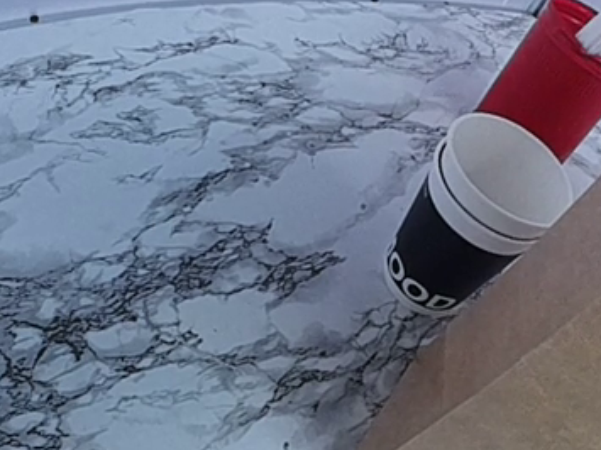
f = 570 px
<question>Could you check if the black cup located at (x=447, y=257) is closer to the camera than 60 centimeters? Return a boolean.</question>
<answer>True</answer>
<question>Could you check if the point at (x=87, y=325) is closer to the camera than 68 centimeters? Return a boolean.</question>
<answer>True</answer>
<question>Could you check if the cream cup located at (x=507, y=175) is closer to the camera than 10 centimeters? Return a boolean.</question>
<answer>False</answer>
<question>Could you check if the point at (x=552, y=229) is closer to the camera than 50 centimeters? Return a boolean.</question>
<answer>True</answer>
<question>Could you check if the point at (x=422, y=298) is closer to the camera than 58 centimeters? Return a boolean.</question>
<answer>True</answer>
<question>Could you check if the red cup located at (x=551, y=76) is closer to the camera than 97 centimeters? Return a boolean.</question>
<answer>True</answer>
